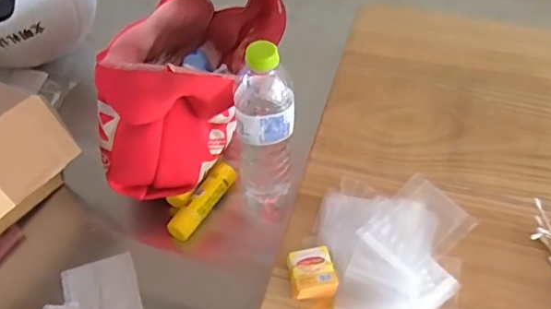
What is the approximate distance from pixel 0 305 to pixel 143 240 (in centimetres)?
19.0

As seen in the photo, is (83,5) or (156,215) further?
(83,5)

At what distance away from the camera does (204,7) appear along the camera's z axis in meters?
0.70

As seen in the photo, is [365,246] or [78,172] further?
[78,172]

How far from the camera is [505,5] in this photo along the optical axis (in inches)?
64.43

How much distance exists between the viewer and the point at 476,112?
688 millimetres

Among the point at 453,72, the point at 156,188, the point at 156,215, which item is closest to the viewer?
the point at 156,188

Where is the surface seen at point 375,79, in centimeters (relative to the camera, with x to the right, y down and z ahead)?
(13.6, -10.2, 73.4)

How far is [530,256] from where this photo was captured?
1.804 ft

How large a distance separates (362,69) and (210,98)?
276mm

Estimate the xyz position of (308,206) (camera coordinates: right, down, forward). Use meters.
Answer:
(0.037, 0.060, 0.597)

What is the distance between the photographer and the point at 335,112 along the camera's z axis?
68.8 centimetres

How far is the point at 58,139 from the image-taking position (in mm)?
577

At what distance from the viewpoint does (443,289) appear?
51.7 centimetres

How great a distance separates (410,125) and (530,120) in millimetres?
146

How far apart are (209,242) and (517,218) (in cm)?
37.6

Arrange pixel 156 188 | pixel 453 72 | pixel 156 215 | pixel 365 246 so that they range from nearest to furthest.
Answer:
pixel 365 246, pixel 156 188, pixel 156 215, pixel 453 72

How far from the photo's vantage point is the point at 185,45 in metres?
0.72

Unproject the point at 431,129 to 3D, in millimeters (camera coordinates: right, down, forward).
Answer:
(196, -30, 673)

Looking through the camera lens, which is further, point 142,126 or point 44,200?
point 44,200

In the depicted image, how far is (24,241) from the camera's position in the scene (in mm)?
633

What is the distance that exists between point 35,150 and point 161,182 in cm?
14.4

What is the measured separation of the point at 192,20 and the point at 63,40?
0.700 ft
